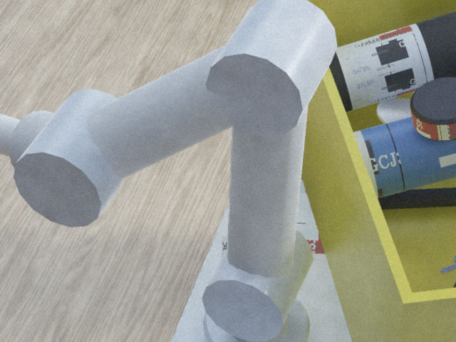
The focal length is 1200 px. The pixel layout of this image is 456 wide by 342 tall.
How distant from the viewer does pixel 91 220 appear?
1168mm

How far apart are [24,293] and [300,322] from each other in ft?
3.747

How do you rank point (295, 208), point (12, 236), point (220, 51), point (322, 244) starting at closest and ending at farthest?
point (220, 51)
point (295, 208)
point (322, 244)
point (12, 236)

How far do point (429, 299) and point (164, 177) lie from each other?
5.067 ft

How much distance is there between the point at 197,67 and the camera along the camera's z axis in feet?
3.708

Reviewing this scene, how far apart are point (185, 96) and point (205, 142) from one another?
1.642 m

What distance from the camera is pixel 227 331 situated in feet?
4.395

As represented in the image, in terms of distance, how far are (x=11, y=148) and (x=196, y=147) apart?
5.081ft

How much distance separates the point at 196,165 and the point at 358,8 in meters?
1.100

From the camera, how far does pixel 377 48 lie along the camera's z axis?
160.5 centimetres

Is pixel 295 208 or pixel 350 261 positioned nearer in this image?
pixel 295 208

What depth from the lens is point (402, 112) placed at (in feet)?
5.337

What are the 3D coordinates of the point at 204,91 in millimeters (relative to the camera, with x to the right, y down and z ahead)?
(-22, -74, 1117)

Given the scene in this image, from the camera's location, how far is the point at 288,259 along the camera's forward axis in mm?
1290

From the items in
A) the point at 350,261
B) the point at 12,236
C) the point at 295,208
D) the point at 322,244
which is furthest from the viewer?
the point at 12,236

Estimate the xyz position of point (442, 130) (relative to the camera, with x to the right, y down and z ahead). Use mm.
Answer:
(255, -48, 1427)

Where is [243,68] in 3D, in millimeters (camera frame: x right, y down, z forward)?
(14, -93, 1083)

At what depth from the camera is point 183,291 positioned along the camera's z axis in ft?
7.967

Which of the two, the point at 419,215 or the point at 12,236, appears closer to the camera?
the point at 419,215

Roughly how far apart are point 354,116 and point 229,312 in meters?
0.496

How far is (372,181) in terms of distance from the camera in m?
1.468

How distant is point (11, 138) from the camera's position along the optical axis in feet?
3.978
